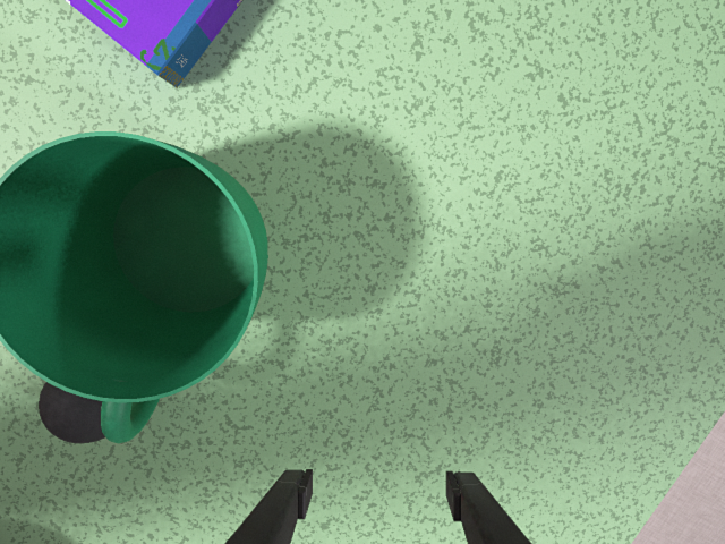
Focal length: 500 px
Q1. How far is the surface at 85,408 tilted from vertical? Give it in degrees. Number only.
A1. 66

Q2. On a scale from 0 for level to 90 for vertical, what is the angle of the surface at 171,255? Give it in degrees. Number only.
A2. 0

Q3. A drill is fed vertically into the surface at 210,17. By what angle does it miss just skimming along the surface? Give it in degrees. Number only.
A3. 1

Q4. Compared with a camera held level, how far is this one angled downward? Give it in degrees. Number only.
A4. 79

